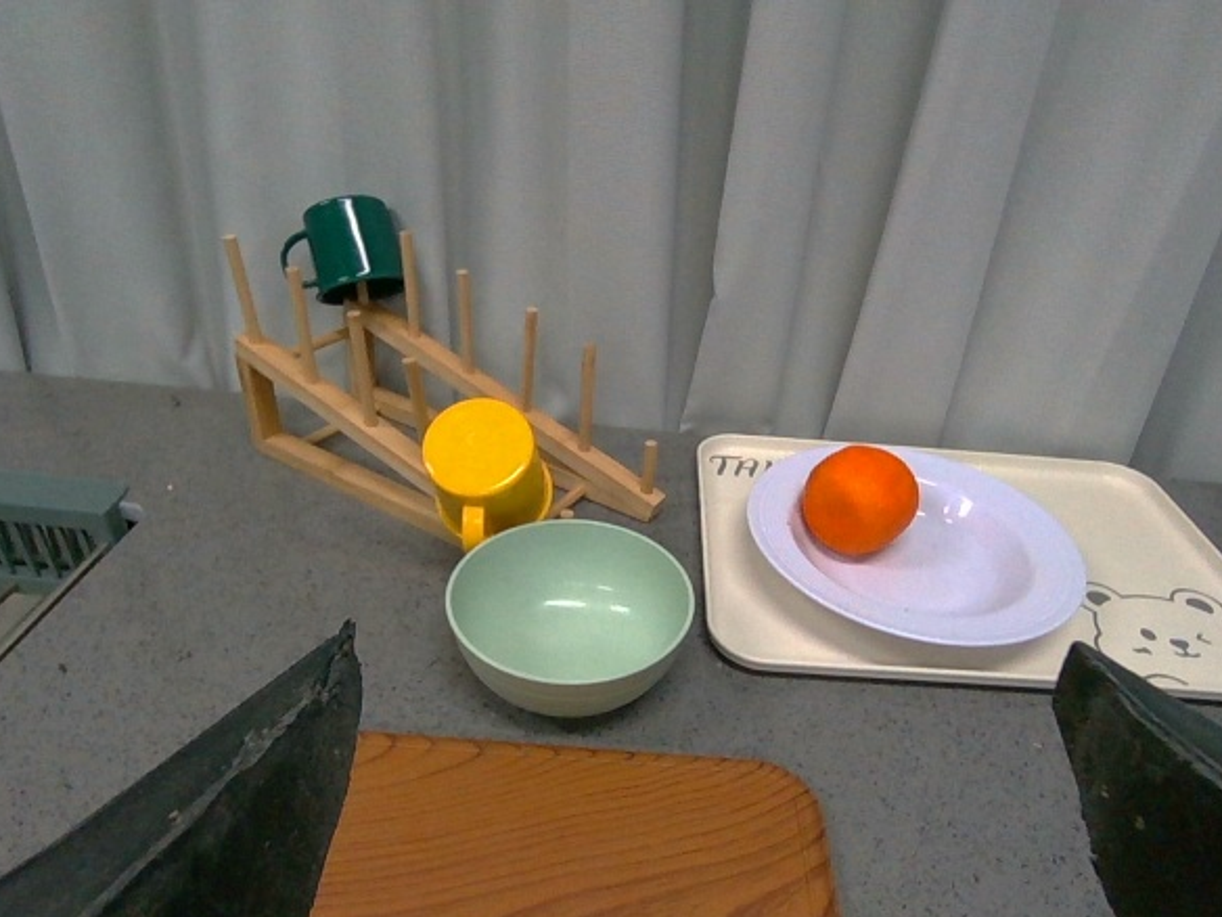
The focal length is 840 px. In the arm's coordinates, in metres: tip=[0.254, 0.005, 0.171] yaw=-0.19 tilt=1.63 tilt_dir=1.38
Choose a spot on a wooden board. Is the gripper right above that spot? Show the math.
Wooden board: pixel (586, 867)
Going straight down, the gripper lands: below the picture
Gap right in the picture ≈ -0.020 m
Gap up in the picture ≈ 0.182 m
Picture right, in the arm's axes = (cos(yaw), sin(yaw)) = (cos(-0.19), sin(-0.19)) = (0.982, -0.189)
Picture up, in the arm's axes = (-sin(yaw), cos(yaw)) = (0.189, 0.982)
Move = gap right × picture right + gap up × picture up = -0.020 × (0.982, -0.189) + 0.182 × (0.189, 0.982) = (0.015, 0.183) m
New position = tip + move = (0.254, 0.005) + (0.015, 0.183) = (0.269, 0.188) m
Length of the move = √(0.015² + 0.183²) = 0.184 m
Lined up (within 0.02 m)? 0.184 ≥ 0.02, so no
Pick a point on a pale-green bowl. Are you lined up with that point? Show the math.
Pale-green bowl: pixel (568, 612)
Going straight down, the gripper lands: below the picture
Gap right in the picture ≈ -0.038 m
Gap up in the picture ≈ 0.356 m
Picture right, in the arm's axes = (cos(yaw), sin(yaw)) = (cos(-0.19), sin(-0.19)) = (0.982, -0.189)
Picture up, in the arm's axes = (-sin(yaw), cos(yaw)) = (0.189, 0.982)
Move = gap right × picture right + gap up × picture up = -0.038 × (0.982, -0.189) + 0.356 × (0.189, 0.982) = (0.030, 0.357) m
New position = tip + move = (0.254, 0.005) + (0.030, 0.357) = (0.284, 0.362) m
Length of the move = √(0.030² + 0.357²) = 0.358 m
Lined up (within 0.02 m)? 0.358 ≥ 0.02, so no
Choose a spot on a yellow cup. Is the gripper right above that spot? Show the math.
Yellow cup: pixel (484, 467)
Going straight down, the gripper lands: below the picture
Gap right in the picture ≈ -0.088 m
Gap up in the picture ≈ 0.374 m
Picture right, in the arm's axes = (cos(yaw), sin(yaw)) = (cos(-0.19), sin(-0.19)) = (0.982, -0.189)
Picture up, in the arm's axes = (-sin(yaw), cos(yaw)) = (0.189, 0.982)
Move = gap right × picture right + gap up × picture up = -0.088 × (0.982, -0.189) + 0.374 × (0.189, 0.982) = (-0.016, 0.384) m
New position = tip + move = (0.254, 0.005) + (-0.016, 0.384) = (0.238, 0.389) m
Length of the move = √((-0.016)² + 0.384²) = 0.384 m
Lined up (within 0.02 m)? 0.384 ≥ 0.02, so no
